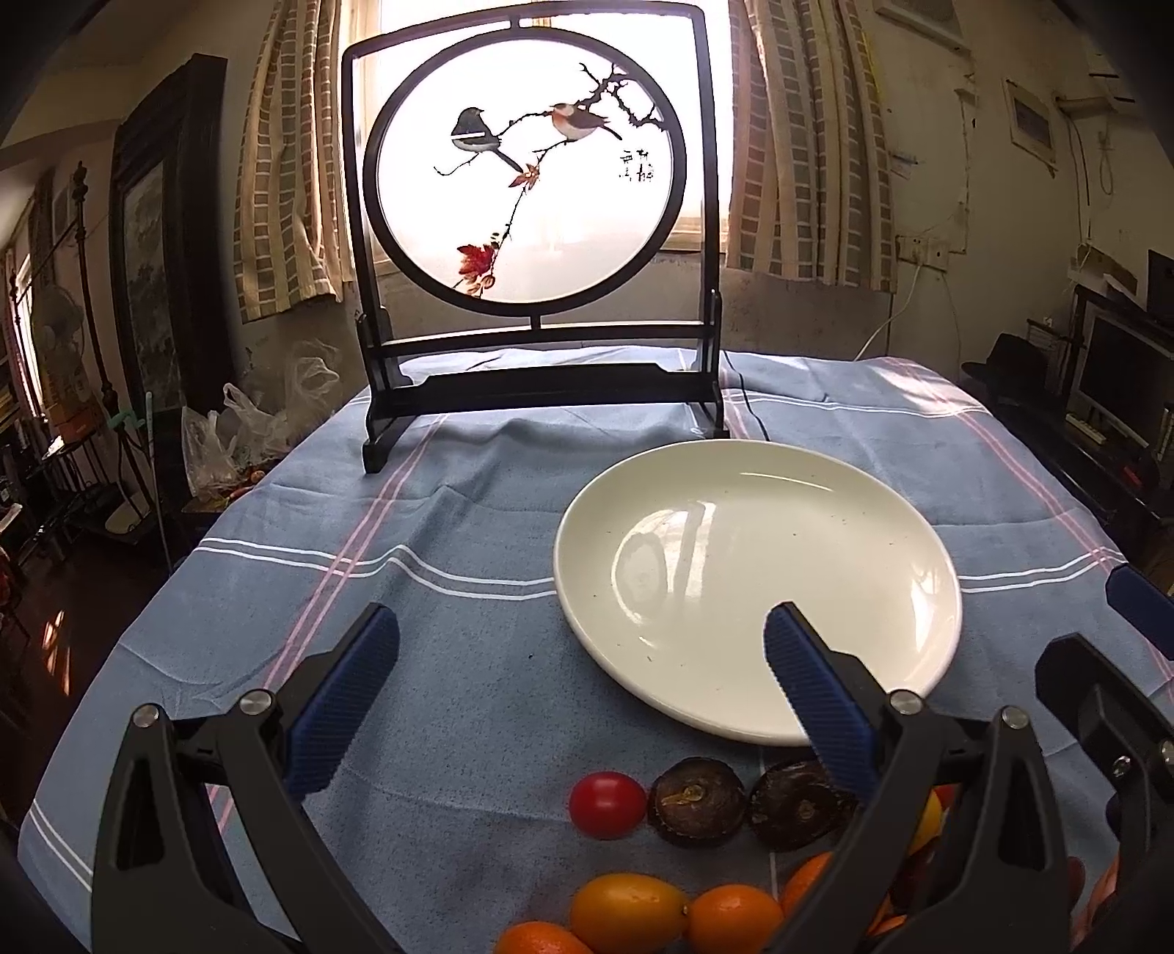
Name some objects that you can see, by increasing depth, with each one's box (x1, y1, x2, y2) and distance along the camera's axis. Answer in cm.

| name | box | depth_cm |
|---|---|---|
| dried brown mushroom | [748, 760, 856, 851] | 12.8 |
| dried brown mushroom | [648, 757, 746, 848] | 13.8 |
| red cherry tomato | [569, 771, 646, 840] | 13.9 |
| white plate | [554, 440, 961, 745] | 27.5 |
| round black framed screen | [363, 27, 686, 316] | 33.4 |
| clear plastic bag | [181, 406, 241, 499] | 86.4 |
| clear plastic bag | [224, 341, 340, 473] | 97.3 |

